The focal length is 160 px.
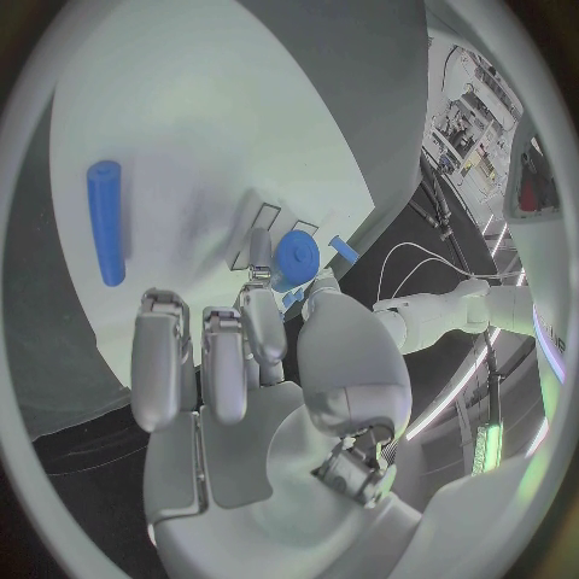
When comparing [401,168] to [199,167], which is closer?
[199,167]

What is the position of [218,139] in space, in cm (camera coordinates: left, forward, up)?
(3.2, 6.3, 5.9)

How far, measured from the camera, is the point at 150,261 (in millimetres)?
84

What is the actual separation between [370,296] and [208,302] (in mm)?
719

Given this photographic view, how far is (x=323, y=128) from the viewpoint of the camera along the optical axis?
0.297ft

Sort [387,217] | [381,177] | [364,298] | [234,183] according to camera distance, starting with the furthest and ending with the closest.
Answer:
[364,298], [387,217], [381,177], [234,183]

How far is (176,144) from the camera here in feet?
0.172

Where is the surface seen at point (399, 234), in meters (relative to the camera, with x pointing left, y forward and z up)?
(-0.492, 0.570, 0.184)

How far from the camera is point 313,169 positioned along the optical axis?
0.378ft

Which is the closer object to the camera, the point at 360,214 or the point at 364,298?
the point at 360,214

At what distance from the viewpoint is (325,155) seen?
11.0cm

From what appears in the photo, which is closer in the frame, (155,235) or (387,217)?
(155,235)

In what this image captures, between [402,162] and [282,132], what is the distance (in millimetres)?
263

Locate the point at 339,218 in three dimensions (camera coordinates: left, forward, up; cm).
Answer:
(-7.8, 21.0, 7.8)

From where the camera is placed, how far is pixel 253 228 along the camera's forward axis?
0.361 feet

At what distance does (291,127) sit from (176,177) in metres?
0.068

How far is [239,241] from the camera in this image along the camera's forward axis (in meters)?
0.117

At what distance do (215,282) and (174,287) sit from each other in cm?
4.1

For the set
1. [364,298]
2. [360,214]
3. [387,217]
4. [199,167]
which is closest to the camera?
[199,167]

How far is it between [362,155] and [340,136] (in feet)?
0.164

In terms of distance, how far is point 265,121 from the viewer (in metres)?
0.069

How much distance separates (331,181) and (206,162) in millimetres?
114

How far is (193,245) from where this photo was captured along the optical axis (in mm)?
101
